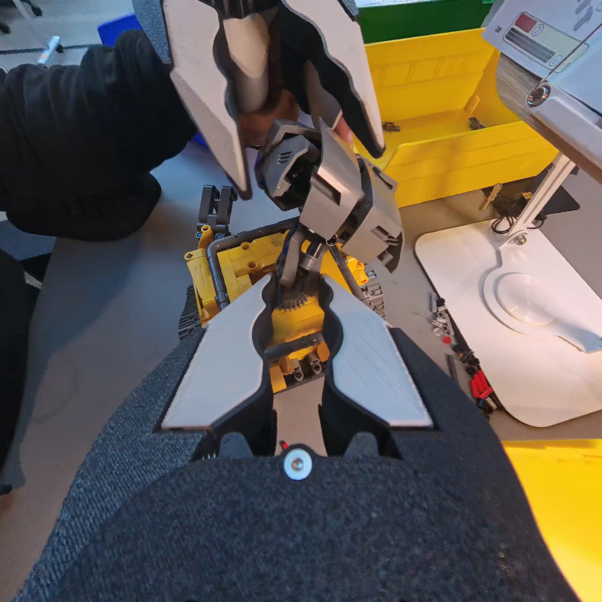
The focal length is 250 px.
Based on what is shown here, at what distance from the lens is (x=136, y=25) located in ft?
1.278

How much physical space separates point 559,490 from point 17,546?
16.66 inches

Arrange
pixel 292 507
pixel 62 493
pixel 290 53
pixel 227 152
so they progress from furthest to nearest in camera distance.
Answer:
1. pixel 62 493
2. pixel 290 53
3. pixel 227 152
4. pixel 292 507

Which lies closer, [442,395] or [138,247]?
[442,395]

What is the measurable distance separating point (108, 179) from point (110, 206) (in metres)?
0.039

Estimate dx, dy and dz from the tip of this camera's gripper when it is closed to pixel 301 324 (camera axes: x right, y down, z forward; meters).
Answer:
(0.000, 0.028, 0.001)

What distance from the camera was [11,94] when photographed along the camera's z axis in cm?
23.3

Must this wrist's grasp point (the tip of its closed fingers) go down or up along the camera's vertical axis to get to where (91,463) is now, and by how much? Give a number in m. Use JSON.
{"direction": "down", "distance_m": 0.050}

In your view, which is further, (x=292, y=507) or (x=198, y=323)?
(x=198, y=323)

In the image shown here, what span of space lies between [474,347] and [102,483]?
297 mm

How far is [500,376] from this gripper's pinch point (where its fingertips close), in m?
0.229

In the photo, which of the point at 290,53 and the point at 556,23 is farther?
the point at 556,23

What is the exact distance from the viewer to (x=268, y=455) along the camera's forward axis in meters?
0.214

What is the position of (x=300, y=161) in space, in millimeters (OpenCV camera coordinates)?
(0, -64, 116)

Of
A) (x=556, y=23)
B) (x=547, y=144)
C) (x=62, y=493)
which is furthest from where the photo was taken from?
(x=547, y=144)

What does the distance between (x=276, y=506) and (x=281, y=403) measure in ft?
0.652

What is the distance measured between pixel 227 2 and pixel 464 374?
324mm

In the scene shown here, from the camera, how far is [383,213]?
0.121 meters

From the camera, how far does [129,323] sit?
271mm

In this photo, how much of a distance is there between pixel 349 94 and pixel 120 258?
31.3 centimetres

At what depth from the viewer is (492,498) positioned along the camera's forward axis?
0.165 feet

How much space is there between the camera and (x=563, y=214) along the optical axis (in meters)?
0.340

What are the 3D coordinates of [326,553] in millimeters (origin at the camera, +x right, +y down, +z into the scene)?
(4, 41, 41)

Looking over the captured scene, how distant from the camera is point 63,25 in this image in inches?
87.11

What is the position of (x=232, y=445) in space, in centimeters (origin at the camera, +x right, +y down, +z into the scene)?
(-1.6, 3.3, 5.8)

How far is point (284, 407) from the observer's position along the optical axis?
23.4cm

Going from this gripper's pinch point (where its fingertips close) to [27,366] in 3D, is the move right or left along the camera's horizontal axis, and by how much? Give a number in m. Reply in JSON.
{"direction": "left", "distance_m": 0.271}
